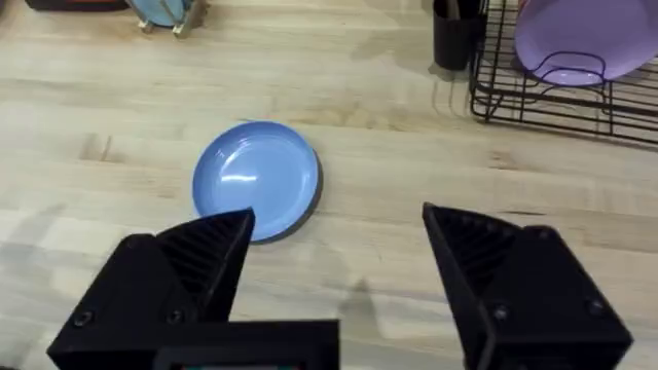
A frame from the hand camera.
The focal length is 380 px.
[request] Does point <346, 102> or point <570, 206> sit farther from the camera?
[reply] Point <346, 102>, by depth.
[request] Find the real distance, not the image one, between point <369, 113> and point <346, 102>.
[reply] I get 4.0 cm.
[request] Depth of point <35, 239> from the viewer?
[reply] Close to 54.1 cm.
[request] Camera distance of point <303, 231>?
[reply] Roughly 50.1 cm from the viewpoint.
[request] I want to know how far point <516, 171> is from the camera.
[reply] I'd say 49.8 cm.
